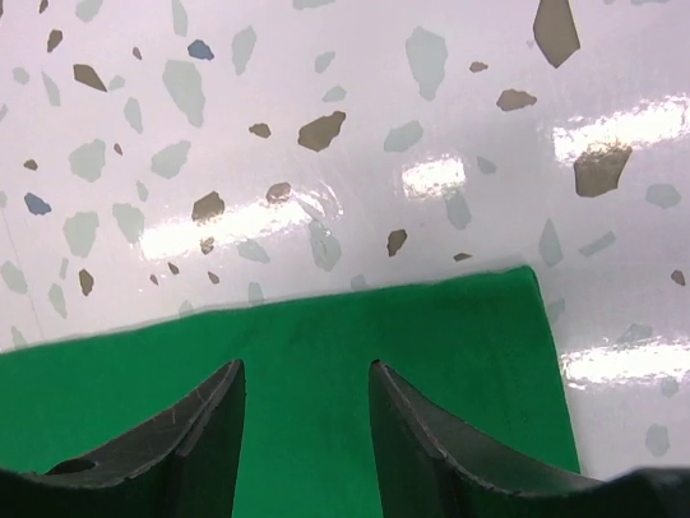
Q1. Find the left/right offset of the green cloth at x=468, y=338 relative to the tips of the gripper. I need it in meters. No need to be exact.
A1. Best guess: 0.06 m to the right.

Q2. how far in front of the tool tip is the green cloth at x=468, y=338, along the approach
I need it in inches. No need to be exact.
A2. Around 1 in to go.

